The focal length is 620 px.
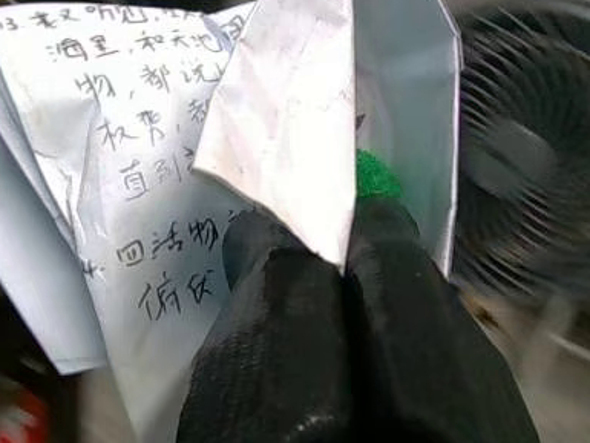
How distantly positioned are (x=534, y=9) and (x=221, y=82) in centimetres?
47.1

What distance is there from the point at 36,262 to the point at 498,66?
1.575 feet

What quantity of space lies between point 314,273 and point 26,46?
0.06 metres

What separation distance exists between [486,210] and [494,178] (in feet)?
0.11

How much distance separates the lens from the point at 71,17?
0.10m

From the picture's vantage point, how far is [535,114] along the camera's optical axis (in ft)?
1.67

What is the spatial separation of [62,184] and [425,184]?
0.07 m

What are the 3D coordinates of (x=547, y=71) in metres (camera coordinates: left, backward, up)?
(-0.202, -0.498, 0.121)

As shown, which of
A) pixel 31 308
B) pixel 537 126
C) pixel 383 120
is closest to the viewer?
pixel 31 308

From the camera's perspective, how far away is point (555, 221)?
0.52m

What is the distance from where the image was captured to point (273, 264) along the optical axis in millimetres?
72

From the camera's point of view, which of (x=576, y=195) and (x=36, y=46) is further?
(x=576, y=195)

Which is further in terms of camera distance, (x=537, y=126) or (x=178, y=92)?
(x=537, y=126)

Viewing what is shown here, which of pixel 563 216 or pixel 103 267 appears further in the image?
pixel 563 216

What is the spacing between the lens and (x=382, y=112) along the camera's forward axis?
0.13 m

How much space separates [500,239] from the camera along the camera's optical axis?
547mm

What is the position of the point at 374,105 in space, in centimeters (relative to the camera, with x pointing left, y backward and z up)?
(-1.6, -12.8, 2.4)

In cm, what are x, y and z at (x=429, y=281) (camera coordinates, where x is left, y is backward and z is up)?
(-1.5, -6.9, -0.6)

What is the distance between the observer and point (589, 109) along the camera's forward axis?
1.626 feet

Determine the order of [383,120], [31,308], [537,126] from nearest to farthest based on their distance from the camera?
1. [31,308]
2. [383,120]
3. [537,126]

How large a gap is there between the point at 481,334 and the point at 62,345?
0.200ft

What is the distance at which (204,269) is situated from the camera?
0.340 feet

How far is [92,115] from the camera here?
0.10 meters
